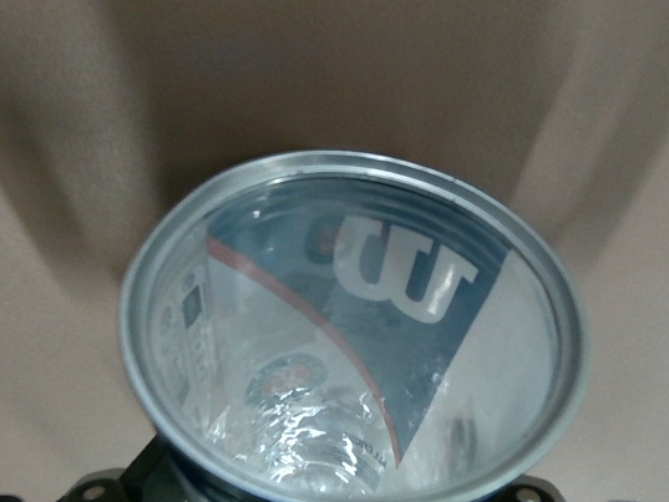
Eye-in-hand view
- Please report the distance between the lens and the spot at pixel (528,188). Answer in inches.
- Roughly 4.6 inches.
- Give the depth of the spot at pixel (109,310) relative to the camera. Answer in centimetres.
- I'd estimate 14.3 centimetres.
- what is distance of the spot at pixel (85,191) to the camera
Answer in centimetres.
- Its depth is about 11.3 centimetres.
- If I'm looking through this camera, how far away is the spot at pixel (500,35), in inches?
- It's roughly 3.6 inches from the lens.
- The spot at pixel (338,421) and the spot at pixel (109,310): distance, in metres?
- 0.084 metres
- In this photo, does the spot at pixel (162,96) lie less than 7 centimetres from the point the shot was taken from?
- No.
